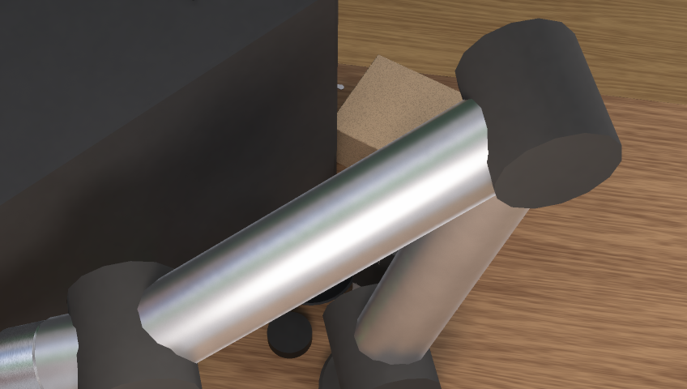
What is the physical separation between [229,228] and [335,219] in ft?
1.557

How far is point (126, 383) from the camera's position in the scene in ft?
3.083

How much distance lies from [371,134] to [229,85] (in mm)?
302

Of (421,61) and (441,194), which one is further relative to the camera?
(421,61)

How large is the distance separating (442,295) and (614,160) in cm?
23.4

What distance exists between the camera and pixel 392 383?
116.9 cm

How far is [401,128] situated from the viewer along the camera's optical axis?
144.0 cm

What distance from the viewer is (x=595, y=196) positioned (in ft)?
4.848

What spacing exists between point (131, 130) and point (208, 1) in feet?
0.511

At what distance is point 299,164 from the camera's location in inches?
54.72

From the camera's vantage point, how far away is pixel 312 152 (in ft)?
4.565

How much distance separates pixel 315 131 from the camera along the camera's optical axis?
4.465 feet

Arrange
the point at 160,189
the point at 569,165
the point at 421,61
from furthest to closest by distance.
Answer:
the point at 421,61 > the point at 160,189 > the point at 569,165

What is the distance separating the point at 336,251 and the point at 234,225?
0.470m

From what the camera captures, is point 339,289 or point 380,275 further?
point 339,289

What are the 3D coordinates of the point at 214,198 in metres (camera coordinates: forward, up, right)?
(1.307, -0.005, -0.139)

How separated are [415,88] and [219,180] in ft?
1.005

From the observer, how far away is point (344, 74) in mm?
1570

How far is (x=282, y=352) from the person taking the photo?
53.22 inches

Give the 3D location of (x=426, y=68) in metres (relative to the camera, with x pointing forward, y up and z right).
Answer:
(2.446, 0.254, 0.167)

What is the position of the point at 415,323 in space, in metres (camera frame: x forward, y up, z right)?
(1.110, -0.118, 0.066)

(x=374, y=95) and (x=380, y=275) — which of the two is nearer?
(x=380, y=275)

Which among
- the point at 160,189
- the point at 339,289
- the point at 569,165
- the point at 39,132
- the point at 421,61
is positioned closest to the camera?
the point at 569,165
